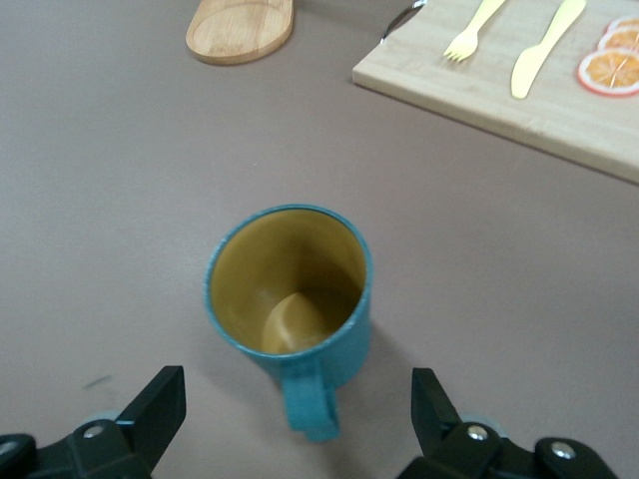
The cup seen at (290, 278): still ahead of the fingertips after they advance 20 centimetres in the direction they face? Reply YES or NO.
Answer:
NO.
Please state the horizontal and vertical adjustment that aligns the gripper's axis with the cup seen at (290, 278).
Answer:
1.2 centimetres to the left / 3.0 centimetres up.
